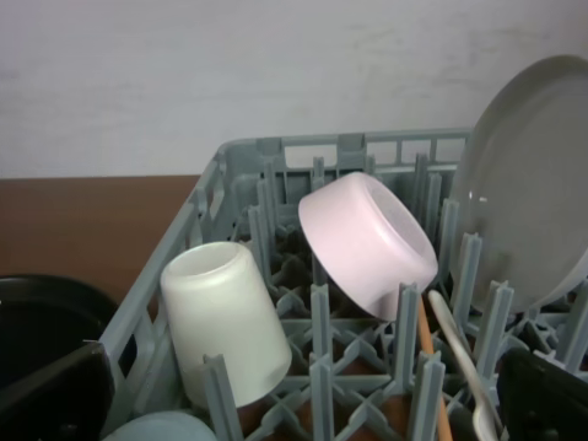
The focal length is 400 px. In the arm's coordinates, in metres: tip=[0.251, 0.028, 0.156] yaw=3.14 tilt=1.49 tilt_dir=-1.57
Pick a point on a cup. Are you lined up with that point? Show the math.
Cup: at (225, 323)
Where the gripper would land if lowered vertically: below the picture
Gap right in the picture ≈ -0.049 m
Gap up in the picture ≈ 0.102 m
Picture right, in the arm's axes = (cos(yaw), sin(yaw)) = (cos(3.14), sin(3.14)) = (-1.000, 0.002)
Picture up, in the arm's axes = (-sin(yaw), cos(yaw)) = (-0.002, -1.000)
Move = gap right · picture right + gap up · picture up = -0.049 · (-1.000, 0.002) + 0.102 · (-0.002, -1.000) = (0.049, -0.102) m
New position = tip + move = (0.251, 0.028) + (0.049, -0.102) = (0.300, -0.074) m
Distance to move = √(0.049² + (-0.102)²) = 0.113 m
Lined up (within 0.02 m)? 0.113 ≥ 0.02, so no
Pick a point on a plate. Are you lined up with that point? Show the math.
Plate: at (544, 179)
Where the gripper would land if lowered vertically: below the picture
Gap right in the picture ≈ 0.172 m
Gap up in the picture ≈ 0.198 m
Picture right, in the arm's axes = (cos(yaw), sin(yaw)) = (cos(3.14), sin(3.14)) = (-1.000, 0.002)
Picture up, in the arm's axes = (-sin(yaw), cos(yaw)) = (-0.002, -1.000)
Move = gap right · picture right + gap up · picture up = 0.172 · (-1.000, 0.002) + 0.198 · (-0.002, -1.000) = (-0.172, -0.198) m
New position = tip + move = (0.251, 0.028) + (-0.172, -0.198) = (0.079, -0.170) m
Distance to move = √((-0.172)² + (-0.198)²) = 0.262 m
Lined up (within 0.02 m)? 0.262 ≥ 0.02, so no
